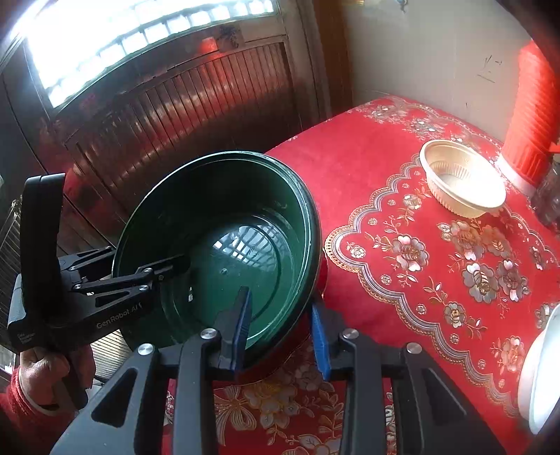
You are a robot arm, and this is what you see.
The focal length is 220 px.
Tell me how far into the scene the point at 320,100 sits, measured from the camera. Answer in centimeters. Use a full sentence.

The point at 320,100 has a depth from the camera of 63.0 cm.

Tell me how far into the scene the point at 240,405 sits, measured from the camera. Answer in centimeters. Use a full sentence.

The point at 240,405 has a depth from the camera of 15.2 cm.

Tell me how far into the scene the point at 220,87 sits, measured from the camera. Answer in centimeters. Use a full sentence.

The point at 220,87 has a depth from the camera of 43.3 cm.

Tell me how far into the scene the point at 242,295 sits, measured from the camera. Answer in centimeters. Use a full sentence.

The point at 242,295 has a depth from the camera of 11.0 cm.

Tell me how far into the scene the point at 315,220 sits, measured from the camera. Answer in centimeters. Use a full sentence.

The point at 315,220 has a depth from the camera of 12.3 cm.

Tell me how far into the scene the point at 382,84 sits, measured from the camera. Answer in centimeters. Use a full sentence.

The point at 382,84 has a depth from the camera of 51.1 cm.

